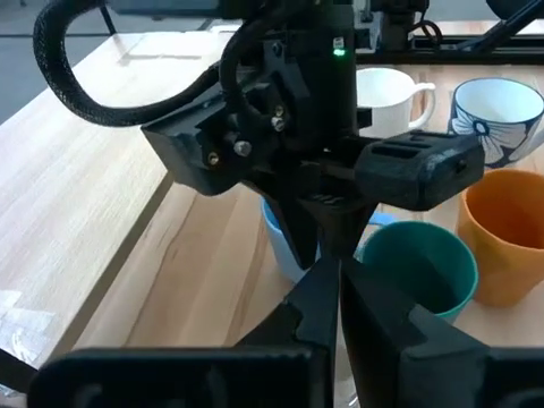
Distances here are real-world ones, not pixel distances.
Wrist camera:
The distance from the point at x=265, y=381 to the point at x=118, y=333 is 38.9 cm.
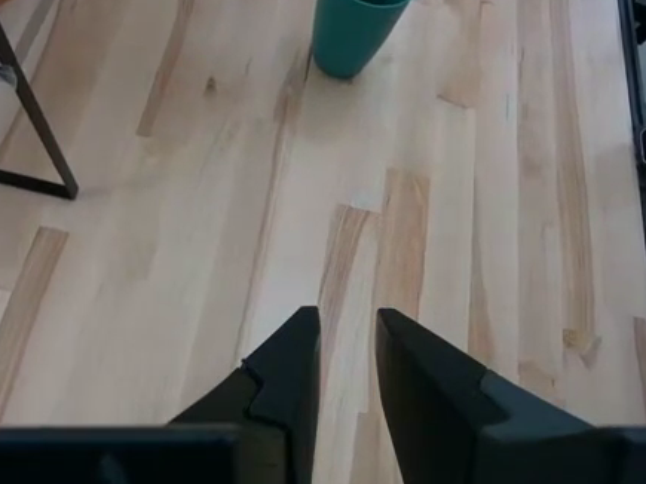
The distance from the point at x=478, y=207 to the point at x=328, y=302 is 17.4 cm.
